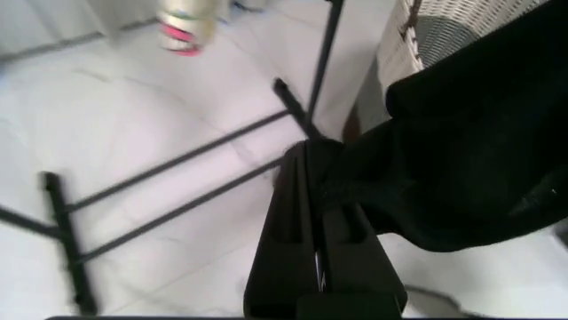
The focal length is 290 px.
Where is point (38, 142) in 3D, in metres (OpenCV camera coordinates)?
(-0.684, -0.058, 0.811)

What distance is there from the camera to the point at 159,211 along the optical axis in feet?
2.478

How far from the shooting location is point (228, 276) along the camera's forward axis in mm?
700

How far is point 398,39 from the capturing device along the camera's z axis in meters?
0.511

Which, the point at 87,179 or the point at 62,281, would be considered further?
the point at 87,179

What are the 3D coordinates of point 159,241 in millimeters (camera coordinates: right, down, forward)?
(-303, 197, 722)

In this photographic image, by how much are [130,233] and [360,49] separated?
98.4 cm

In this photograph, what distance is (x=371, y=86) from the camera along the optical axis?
649 mm

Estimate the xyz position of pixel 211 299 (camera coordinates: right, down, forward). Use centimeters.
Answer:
(-16.1, 32.0, 67.6)

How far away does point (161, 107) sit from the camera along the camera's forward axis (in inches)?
35.36

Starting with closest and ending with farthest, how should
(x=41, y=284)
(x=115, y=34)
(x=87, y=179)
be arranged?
(x=41, y=284)
(x=87, y=179)
(x=115, y=34)

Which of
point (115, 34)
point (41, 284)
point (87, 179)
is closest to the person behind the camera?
point (41, 284)

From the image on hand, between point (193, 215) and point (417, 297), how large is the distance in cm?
54.3

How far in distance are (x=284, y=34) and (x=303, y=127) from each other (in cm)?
43.5

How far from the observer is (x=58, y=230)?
655mm

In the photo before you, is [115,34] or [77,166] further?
[115,34]

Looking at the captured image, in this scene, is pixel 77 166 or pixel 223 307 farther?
pixel 77 166

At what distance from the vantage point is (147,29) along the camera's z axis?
40.64 inches

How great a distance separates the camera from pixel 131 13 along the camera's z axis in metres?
0.990

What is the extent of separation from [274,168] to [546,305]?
771 millimetres

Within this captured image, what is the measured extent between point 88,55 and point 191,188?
2.009 ft

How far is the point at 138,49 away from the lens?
0.991m

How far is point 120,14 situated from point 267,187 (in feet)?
2.540
